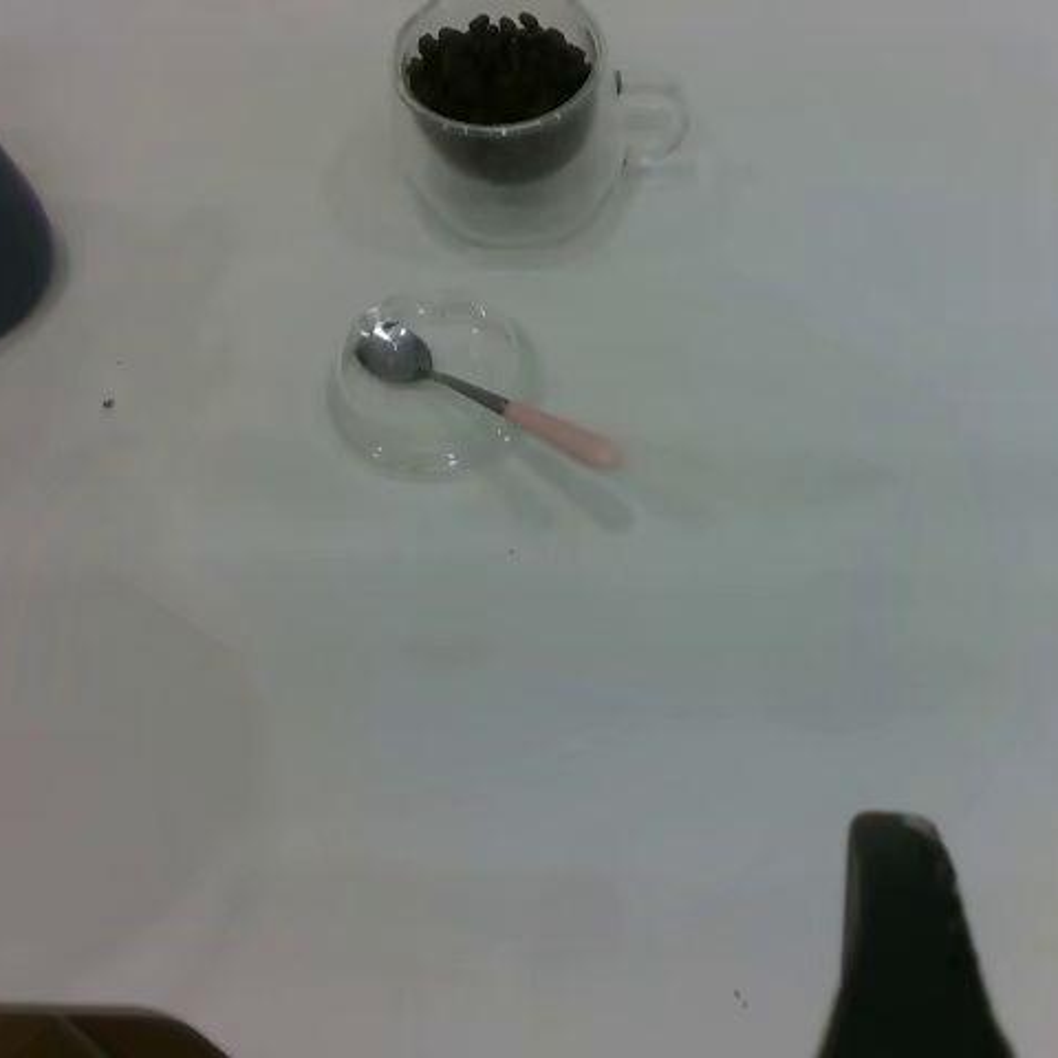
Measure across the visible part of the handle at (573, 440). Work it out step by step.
Actual span ≈ 5.2 cm
Edges: (505, 409), (617, 460)
Span in the image = √((617 - 505)² + (460 - 409)²) = 123 px
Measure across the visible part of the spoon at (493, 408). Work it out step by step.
Actual span ≈ 11.9 cm
Edges: (359, 334), (600, 468)
Span in the image = √((600 - 359)² + (468 - 334)²) = 276 px
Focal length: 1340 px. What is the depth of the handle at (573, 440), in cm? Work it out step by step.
Distance = focal length × actual span / span in the image = 1340 × 5.2 / 123 = 56.7 cm
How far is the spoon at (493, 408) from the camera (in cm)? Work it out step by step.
Distance = focal length × actual span / span in the image = 1340 × 11.9 / 276 = 57.8 cm
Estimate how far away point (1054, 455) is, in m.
0.533
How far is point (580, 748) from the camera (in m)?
0.480
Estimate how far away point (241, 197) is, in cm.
60.5
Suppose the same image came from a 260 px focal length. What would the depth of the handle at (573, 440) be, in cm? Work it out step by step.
Distance = focal length × actual span / span in the image = 260 × 5.2 / 123 = 11.0 cm
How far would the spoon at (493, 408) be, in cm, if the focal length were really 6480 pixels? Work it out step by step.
Distance = focal length × actual span / span in the image = 6480 × 11.9 / 276 = 279.4 cm
